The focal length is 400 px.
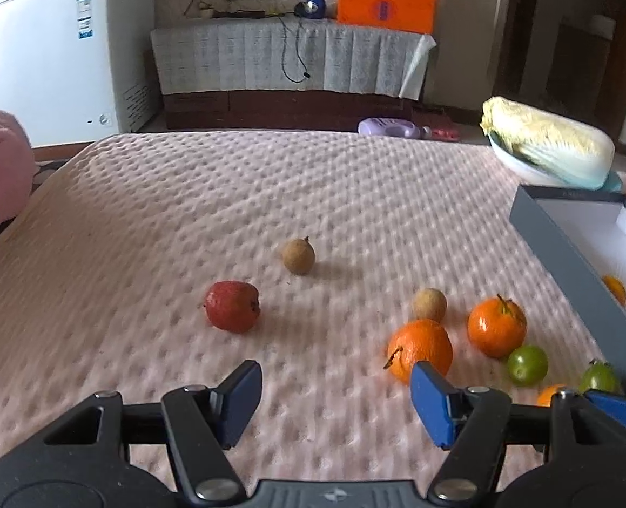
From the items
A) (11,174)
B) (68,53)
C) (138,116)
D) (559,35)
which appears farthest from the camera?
(559,35)

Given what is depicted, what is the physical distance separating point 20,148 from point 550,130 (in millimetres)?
631

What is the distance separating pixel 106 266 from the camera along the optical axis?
301 mm

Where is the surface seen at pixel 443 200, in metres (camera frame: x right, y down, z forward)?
(0.136, -0.057, 0.407)

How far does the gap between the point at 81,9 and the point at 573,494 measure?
1.85m

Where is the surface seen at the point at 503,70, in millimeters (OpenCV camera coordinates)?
(1063, -1064, 1941)

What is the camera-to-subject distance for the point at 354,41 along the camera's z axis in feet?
5.00

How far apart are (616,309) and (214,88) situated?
1799 mm

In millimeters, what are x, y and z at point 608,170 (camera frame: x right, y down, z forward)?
(387, -117, 420)

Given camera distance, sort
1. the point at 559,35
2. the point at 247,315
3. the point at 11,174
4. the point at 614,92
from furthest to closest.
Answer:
the point at 559,35 > the point at 614,92 > the point at 11,174 > the point at 247,315

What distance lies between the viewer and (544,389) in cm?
21.9

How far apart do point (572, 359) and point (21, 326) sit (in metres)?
0.41

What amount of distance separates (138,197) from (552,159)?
1.638 ft

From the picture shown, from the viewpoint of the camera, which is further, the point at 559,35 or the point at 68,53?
the point at 559,35

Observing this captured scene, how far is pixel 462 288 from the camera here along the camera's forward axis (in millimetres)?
298

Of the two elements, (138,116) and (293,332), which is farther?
(138,116)

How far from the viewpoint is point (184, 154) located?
47.2 cm

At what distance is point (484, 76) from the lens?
6.317 feet

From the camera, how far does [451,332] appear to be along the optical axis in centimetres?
26.1

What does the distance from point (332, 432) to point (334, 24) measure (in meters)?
1.70

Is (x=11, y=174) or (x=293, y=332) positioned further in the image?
(x=11, y=174)

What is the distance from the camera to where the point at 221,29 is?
151.7 cm

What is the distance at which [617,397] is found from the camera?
0.539 feet
